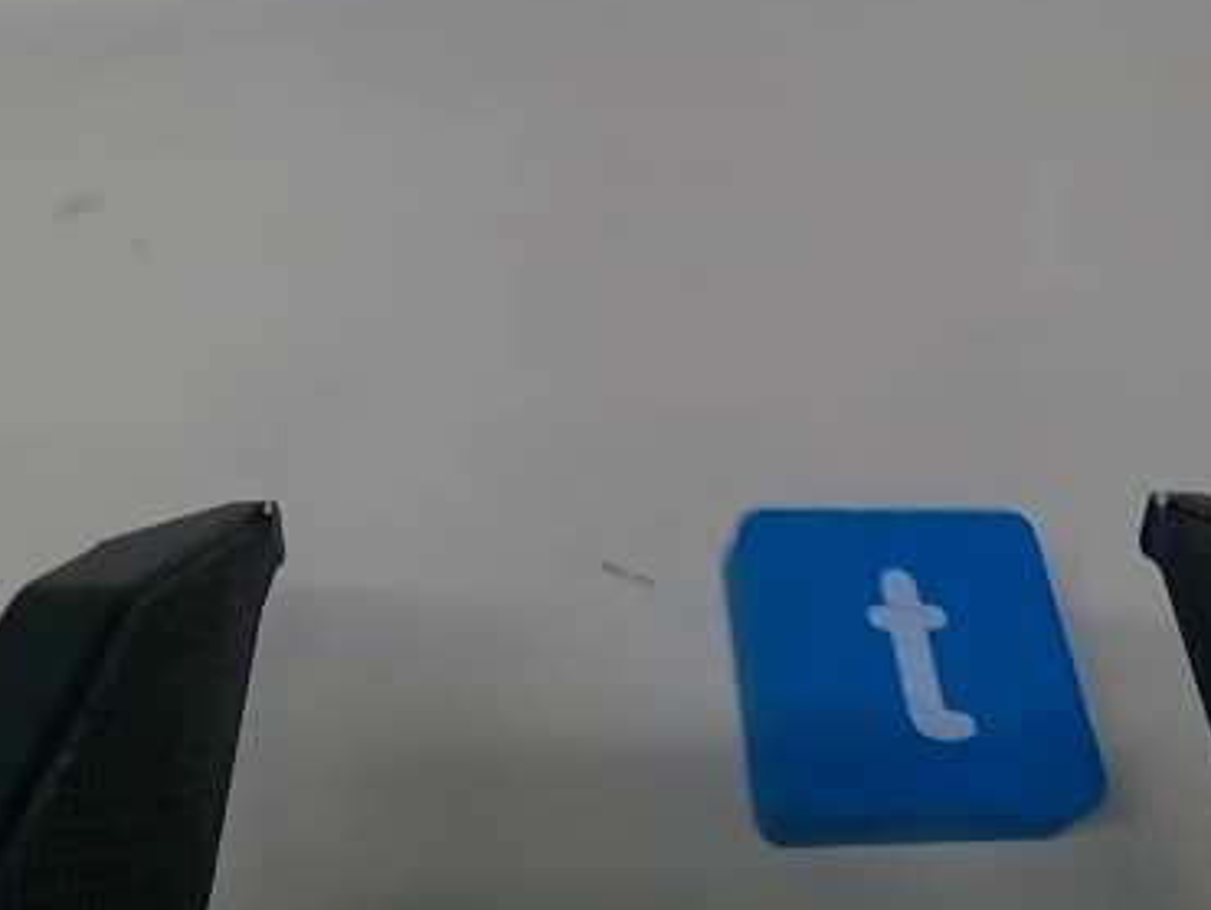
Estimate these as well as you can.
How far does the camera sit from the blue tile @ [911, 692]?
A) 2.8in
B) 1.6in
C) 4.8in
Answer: C) 4.8in
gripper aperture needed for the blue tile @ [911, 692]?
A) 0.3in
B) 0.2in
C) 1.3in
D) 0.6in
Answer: C) 1.3in
